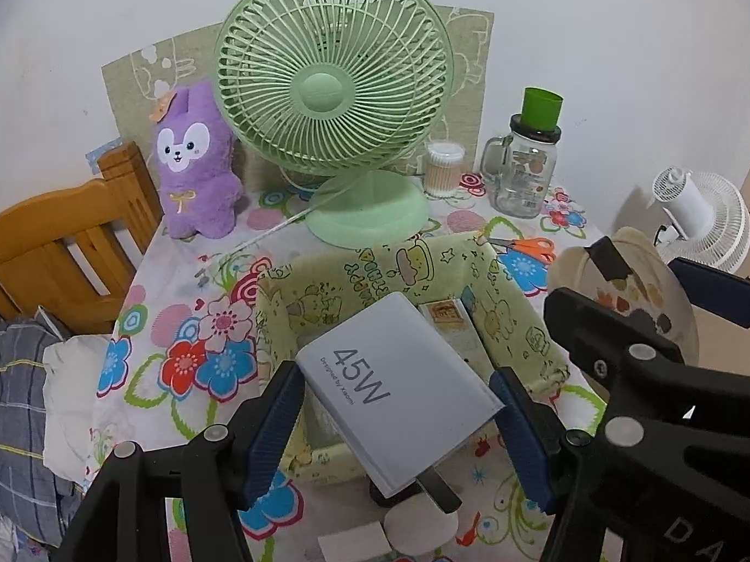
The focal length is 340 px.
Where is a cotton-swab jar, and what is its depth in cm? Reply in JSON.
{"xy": [445, 169], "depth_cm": 46.5}
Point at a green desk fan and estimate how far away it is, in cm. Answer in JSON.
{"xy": [336, 101], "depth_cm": 23.9}
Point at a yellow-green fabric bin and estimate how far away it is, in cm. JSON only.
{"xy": [522, 330], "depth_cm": 23.9}
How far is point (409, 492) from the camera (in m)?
0.23
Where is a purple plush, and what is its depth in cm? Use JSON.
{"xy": [197, 166], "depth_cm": 36.7}
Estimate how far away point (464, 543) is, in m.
0.20
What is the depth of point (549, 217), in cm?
47.7
